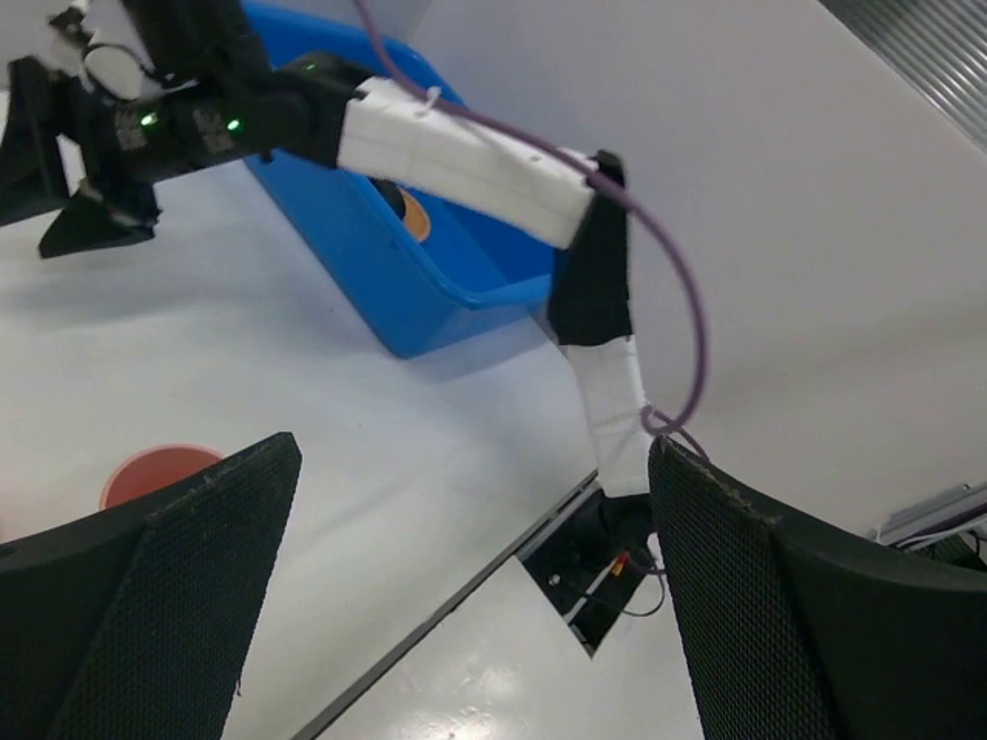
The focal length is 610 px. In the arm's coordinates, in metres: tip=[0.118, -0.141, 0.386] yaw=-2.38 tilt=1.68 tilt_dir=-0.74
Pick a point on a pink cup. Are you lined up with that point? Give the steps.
Pink cup: at (162, 466)
Where the gripper would land, going straight down: below the picture
Error right in the picture ≈ -0.065 m
Error up in the picture ≈ 0.138 m
Picture right, in the arm's axes = (cos(yaw), sin(yaw)) = (cos(-2.38), sin(-2.38)) = (-0.724, -0.690)
Picture up, in the arm's axes = (-sin(yaw), cos(yaw)) = (0.690, -0.724)
Move = error right × picture right + error up × picture up = -0.065 × (-0.724, -0.690) + 0.138 × (0.690, -0.724) = (0.142, -0.055) m
New position = tip + move = (0.118, -0.141) + (0.142, -0.055) = (0.260, -0.196) m
Length of the move = √(0.142² + (-0.055)²) = 0.152 m
Lined up (within 0.02 m)? 0.152 ≥ 0.02, so no
